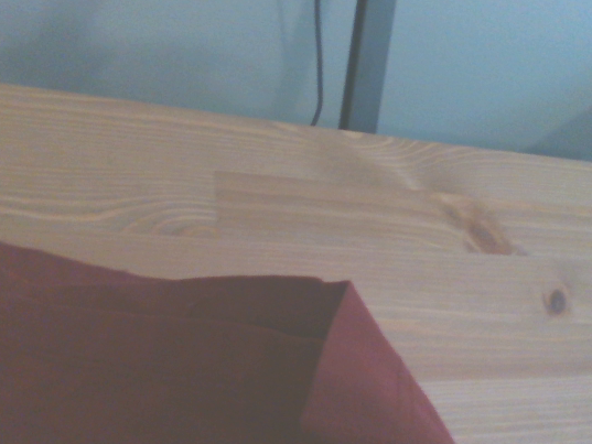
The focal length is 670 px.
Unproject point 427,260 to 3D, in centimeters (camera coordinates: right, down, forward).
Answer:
(8.1, 2.4, 41.1)

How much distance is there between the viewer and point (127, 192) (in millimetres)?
362

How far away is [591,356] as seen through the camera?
0.419 m

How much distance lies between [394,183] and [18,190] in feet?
0.739

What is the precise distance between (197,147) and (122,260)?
89mm

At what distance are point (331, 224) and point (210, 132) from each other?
92 millimetres

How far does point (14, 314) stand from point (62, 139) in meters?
0.107

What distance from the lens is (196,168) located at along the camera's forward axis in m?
0.386

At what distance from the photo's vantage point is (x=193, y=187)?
378 mm

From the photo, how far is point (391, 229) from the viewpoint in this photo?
0.414 m

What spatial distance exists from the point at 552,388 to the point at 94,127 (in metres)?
0.305

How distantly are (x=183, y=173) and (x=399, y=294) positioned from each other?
144mm

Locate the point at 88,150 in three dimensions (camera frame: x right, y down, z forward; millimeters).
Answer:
(-113, -39, 367)

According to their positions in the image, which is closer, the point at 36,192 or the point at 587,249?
the point at 36,192

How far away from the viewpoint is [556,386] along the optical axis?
39.6 centimetres

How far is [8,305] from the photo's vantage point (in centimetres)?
30.3

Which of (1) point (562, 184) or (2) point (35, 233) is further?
(1) point (562, 184)

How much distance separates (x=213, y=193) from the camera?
381 mm

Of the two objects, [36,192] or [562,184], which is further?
[562,184]

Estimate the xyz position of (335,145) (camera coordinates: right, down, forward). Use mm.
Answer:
(26, -50, 435)

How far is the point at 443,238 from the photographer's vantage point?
1.398ft
